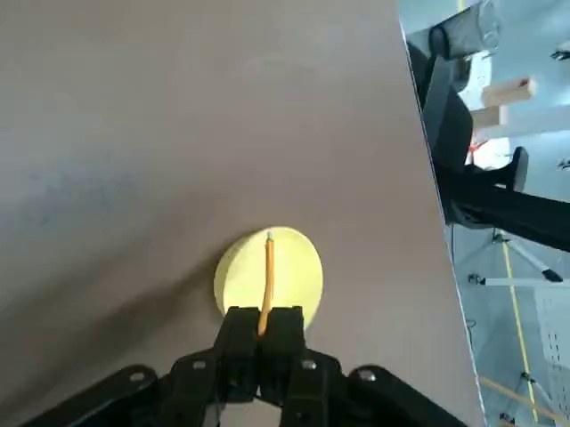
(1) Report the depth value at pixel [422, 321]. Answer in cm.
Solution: 58.2 cm
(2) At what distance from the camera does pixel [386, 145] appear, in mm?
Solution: 507 mm
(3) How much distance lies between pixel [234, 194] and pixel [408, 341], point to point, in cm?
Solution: 39.4 cm
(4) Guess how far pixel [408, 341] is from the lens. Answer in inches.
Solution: 22.0 in
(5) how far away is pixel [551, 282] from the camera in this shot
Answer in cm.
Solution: 203.6 cm
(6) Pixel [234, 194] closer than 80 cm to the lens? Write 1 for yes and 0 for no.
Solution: 1
